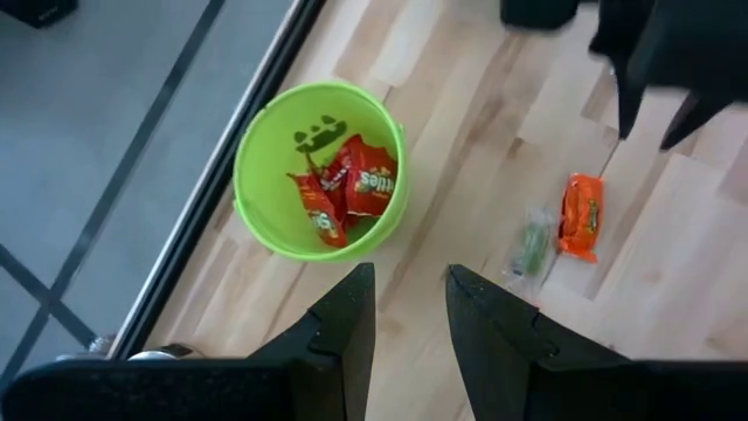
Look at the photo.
gap fingertips the green cup at (267, 176) - 0.272 m
